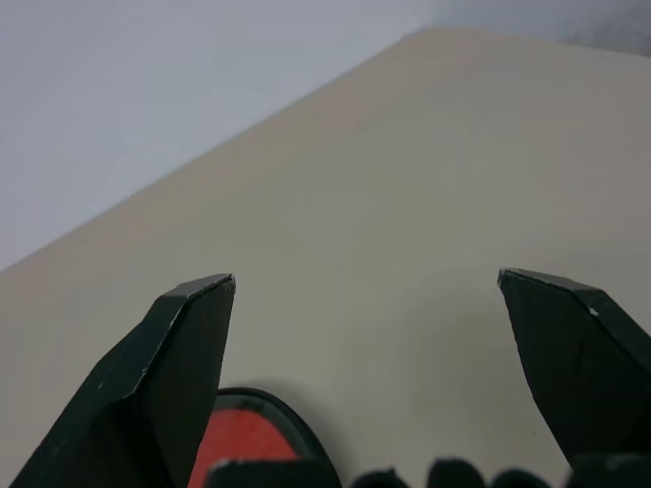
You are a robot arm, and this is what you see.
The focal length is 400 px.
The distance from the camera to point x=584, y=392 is 7 cm.
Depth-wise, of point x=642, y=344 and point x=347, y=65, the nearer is point x=642, y=344.
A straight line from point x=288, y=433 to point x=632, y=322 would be 17 cm long.
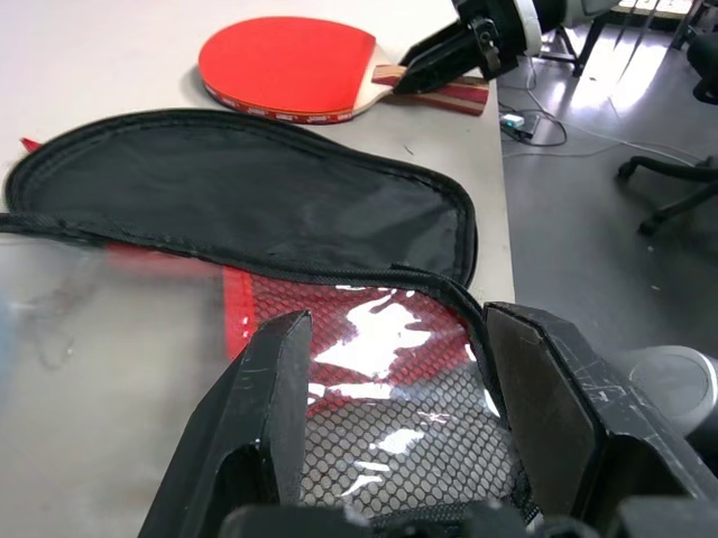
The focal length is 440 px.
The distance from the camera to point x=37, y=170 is 25 cm.
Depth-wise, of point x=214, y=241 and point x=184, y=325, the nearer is point x=184, y=325.
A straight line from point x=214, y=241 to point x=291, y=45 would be 26 cm long.
